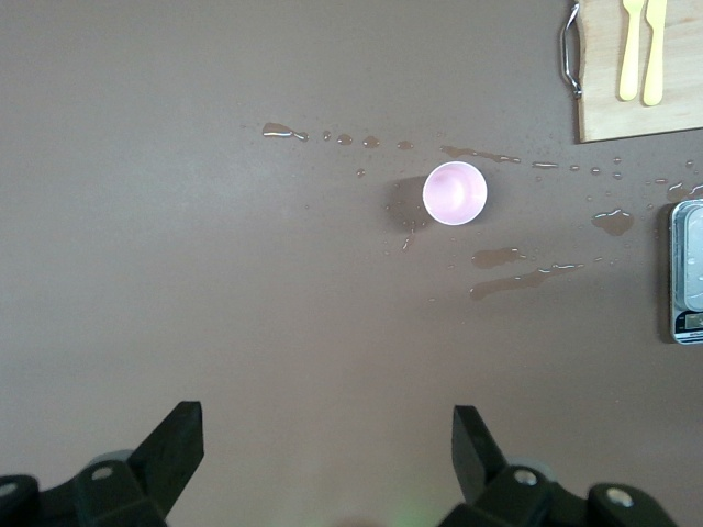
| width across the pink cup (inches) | 3.4 |
